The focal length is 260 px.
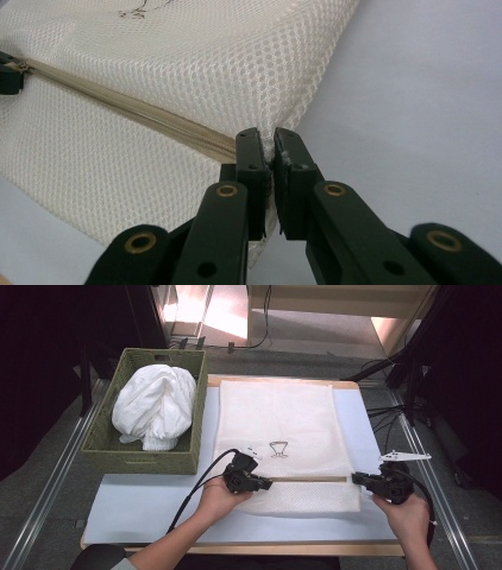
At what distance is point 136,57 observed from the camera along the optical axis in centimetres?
15.6

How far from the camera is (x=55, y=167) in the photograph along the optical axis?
178 mm

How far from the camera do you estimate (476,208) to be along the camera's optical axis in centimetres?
13.7

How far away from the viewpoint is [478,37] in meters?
0.170

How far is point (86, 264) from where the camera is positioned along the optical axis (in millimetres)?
176

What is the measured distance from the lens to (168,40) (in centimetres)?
17.7

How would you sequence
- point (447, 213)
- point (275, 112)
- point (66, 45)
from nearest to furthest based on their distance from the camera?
1. point (275, 112)
2. point (447, 213)
3. point (66, 45)

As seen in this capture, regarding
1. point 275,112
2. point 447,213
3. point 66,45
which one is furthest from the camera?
point 66,45

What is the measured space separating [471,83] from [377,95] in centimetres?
5.6

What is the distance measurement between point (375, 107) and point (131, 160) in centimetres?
15.9

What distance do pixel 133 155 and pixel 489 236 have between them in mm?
201

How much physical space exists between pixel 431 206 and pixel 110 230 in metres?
0.184

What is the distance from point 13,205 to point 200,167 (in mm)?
189

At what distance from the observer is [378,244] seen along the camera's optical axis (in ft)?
0.173

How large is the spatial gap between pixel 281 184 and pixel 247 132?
28 mm

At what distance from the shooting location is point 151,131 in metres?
0.154

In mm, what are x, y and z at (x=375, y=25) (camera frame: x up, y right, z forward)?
(87, 94, 191)

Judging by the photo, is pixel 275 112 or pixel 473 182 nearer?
pixel 275 112

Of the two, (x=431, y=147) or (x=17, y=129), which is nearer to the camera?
(x=431, y=147)

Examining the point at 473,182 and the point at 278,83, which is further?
the point at 473,182

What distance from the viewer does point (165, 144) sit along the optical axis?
145 mm

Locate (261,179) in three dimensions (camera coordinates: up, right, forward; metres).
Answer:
(-0.011, 0.003, 0.077)

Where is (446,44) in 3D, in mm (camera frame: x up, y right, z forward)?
(66, 134, 174)
